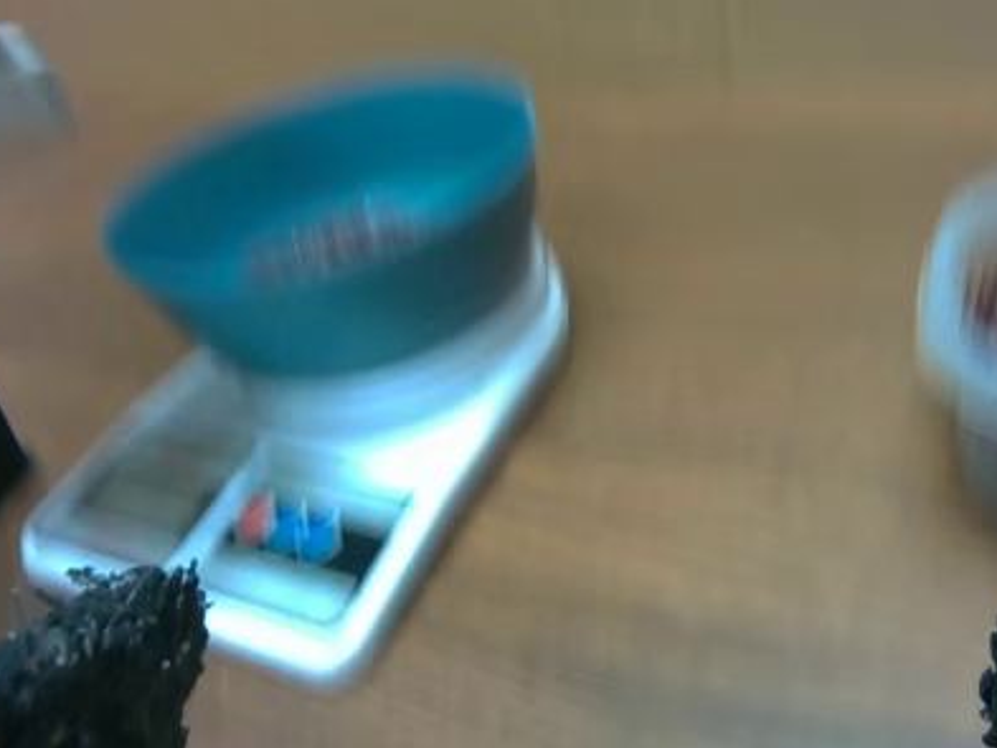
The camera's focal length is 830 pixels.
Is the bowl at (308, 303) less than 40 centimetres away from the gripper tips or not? yes
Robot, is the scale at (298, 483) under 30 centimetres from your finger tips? yes
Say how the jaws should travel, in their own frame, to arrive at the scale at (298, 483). 11.4 centimetres left, 10.9 centimetres down, 17.2 centimetres forward
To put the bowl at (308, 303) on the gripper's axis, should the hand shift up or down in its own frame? down
